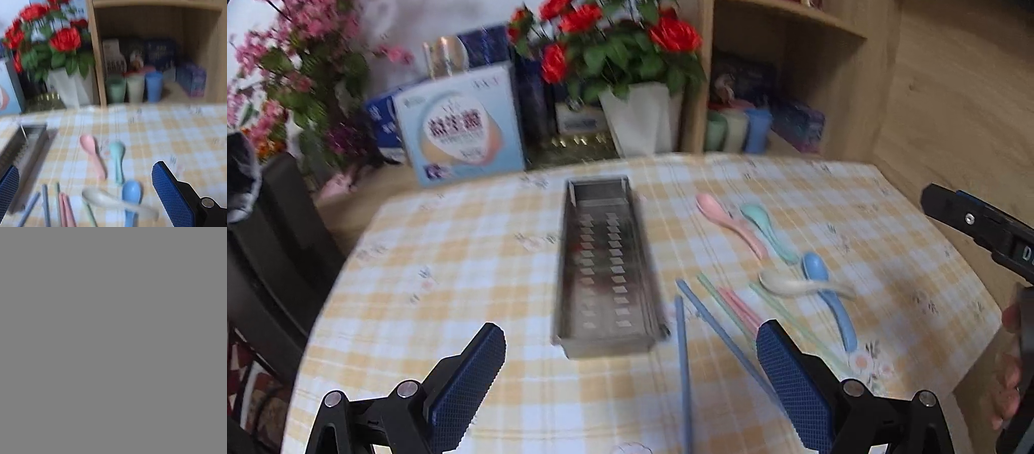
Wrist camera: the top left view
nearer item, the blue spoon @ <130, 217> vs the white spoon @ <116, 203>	the blue spoon
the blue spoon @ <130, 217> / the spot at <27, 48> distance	48.0 cm
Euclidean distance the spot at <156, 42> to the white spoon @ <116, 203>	68.6 cm
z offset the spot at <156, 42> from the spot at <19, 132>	27.7 cm
